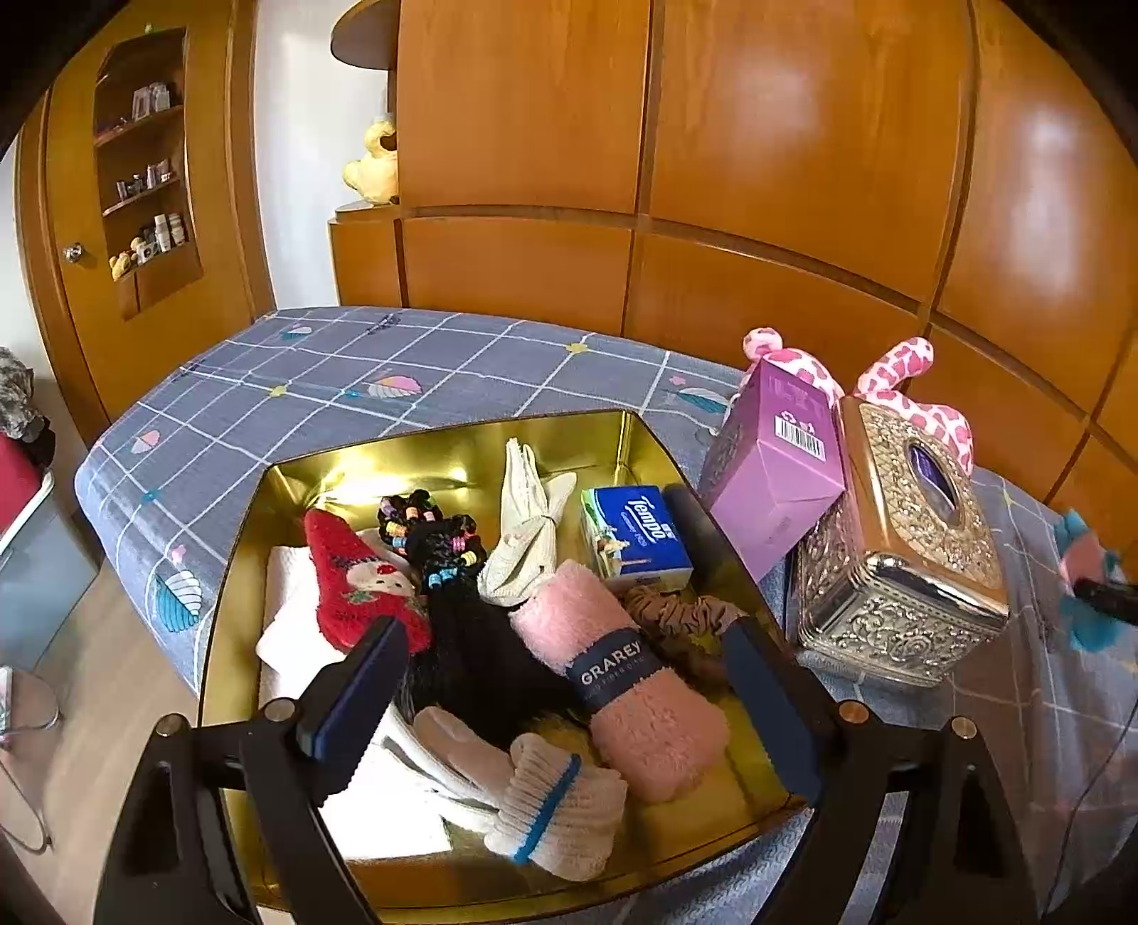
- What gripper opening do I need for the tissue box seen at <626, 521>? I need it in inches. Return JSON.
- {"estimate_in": 2.1}
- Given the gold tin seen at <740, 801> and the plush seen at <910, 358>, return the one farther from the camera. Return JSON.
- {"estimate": "plush"}
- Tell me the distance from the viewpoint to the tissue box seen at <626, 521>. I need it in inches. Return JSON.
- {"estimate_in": 10.3}
